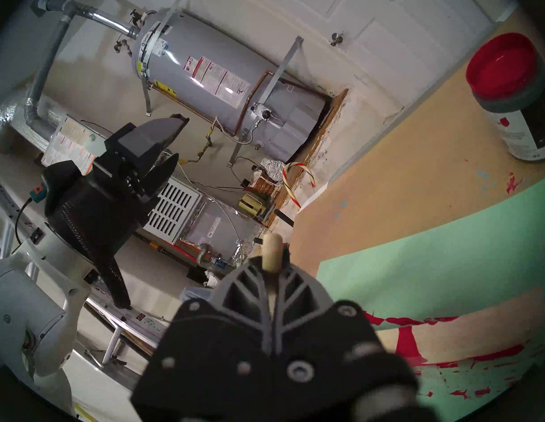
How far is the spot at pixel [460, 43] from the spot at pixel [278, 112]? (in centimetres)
109.3 cm.
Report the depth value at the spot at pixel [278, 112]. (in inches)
56.7 in.
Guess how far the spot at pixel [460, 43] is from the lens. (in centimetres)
72.8 cm.
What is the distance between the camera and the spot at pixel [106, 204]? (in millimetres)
182 mm.
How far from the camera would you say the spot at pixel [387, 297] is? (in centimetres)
19.5 cm.
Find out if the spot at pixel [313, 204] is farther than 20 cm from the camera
Yes.
